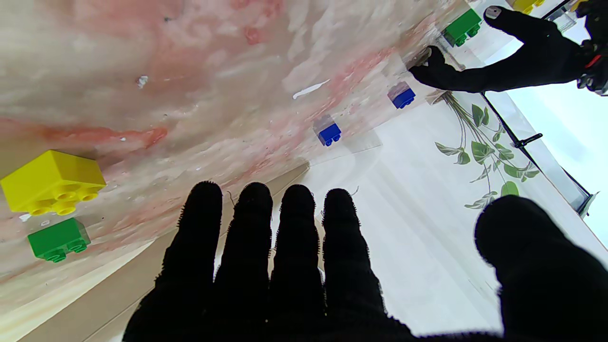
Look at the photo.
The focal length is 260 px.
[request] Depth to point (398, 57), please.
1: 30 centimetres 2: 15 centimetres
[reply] 1: 30 centimetres
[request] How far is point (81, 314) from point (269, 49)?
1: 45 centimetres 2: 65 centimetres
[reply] 1: 45 centimetres
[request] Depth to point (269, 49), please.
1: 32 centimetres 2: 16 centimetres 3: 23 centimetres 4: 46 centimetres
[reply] 2: 16 centimetres
